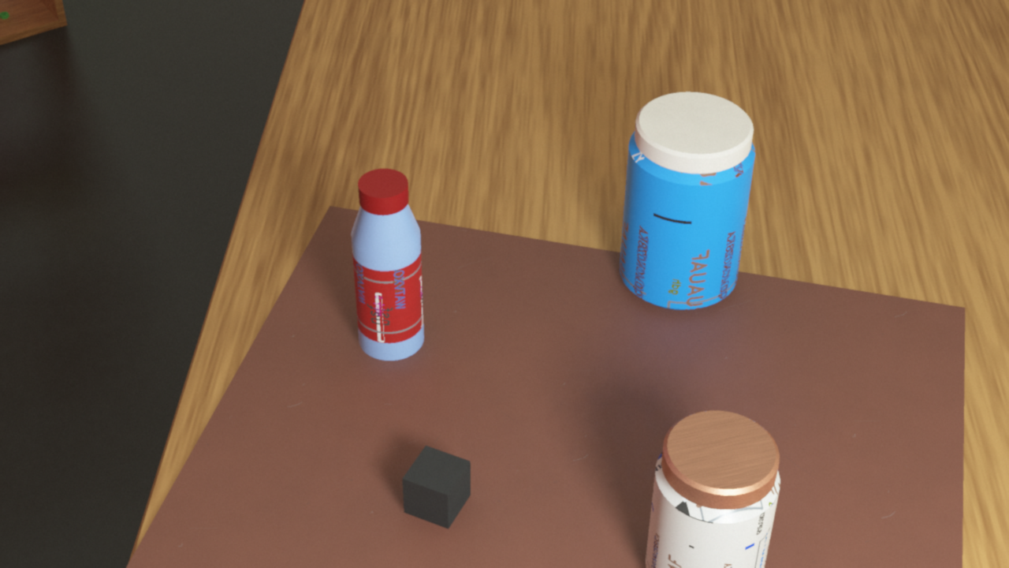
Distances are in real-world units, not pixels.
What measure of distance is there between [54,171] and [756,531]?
1.608m

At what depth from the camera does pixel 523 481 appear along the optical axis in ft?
2.834

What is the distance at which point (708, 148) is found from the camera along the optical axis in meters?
0.905

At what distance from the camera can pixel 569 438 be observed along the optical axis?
891 millimetres

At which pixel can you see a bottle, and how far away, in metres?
(387, 267), 0.893 metres

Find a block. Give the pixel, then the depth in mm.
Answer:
[437,487], 822 mm

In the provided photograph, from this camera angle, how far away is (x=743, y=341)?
37.78 inches

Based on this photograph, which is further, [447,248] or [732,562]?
[447,248]

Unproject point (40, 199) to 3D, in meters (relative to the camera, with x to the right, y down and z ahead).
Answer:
(-0.655, -0.119, 2.075)

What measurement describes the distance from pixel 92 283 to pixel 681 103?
1.196 meters

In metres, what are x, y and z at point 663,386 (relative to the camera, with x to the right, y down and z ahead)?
(0.100, 0.064, 0.927)

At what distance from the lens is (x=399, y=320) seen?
922 mm

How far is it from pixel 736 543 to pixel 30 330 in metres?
1.330

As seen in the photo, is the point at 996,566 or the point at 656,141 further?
the point at 656,141

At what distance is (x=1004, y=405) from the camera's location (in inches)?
36.13

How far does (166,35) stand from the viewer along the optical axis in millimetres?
2424

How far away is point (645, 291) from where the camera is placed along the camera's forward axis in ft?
3.201

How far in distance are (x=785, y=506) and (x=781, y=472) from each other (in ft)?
0.087
